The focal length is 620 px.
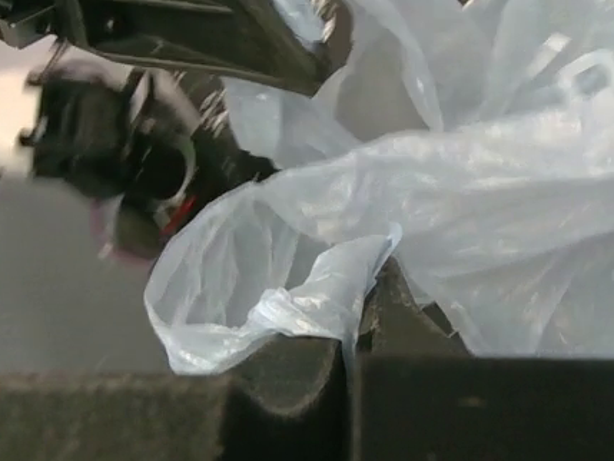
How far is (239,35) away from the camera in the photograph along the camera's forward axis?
0.662 ft

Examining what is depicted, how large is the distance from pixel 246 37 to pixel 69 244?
1.758 feet

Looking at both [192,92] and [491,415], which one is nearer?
[491,415]

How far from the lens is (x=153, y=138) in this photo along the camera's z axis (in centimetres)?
54.9

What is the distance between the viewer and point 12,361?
0.705m

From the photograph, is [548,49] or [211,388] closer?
[211,388]

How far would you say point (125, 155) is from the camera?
1.673 feet

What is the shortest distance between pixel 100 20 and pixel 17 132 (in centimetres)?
28.5

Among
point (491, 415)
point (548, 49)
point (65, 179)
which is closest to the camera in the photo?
point (491, 415)

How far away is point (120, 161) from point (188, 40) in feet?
1.017

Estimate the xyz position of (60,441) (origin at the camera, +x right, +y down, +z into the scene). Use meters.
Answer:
(-0.012, 0.010, 0.034)

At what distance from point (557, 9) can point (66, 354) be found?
0.545m

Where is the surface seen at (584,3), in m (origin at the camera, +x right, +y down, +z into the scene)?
(0.170, -0.139, 0.352)

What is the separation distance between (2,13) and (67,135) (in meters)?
0.281

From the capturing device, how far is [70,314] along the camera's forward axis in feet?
2.162

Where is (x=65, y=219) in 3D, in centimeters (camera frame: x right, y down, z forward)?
(-25.1, -1.3, 69.8)

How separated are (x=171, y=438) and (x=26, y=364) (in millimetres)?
723

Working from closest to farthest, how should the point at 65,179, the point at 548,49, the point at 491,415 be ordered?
the point at 491,415, the point at 548,49, the point at 65,179

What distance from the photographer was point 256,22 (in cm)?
19.5

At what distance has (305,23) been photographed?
0.194 meters

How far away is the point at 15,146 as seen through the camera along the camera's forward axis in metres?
0.464

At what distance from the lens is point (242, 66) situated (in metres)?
0.210

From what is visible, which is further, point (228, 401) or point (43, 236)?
point (43, 236)
